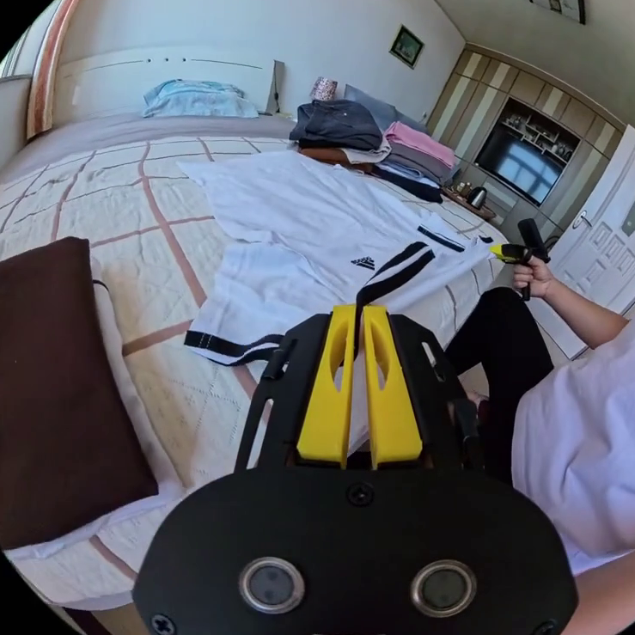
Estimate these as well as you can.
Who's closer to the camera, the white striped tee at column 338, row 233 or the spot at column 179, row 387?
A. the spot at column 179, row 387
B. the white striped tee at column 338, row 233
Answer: A
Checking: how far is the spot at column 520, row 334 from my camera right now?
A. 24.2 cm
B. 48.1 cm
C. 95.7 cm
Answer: B
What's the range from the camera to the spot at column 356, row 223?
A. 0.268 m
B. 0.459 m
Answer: B
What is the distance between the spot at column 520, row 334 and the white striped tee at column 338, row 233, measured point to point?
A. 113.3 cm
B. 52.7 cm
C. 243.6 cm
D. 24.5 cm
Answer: B
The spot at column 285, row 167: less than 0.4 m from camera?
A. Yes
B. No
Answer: B
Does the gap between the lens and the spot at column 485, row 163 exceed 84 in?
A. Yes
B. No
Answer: A
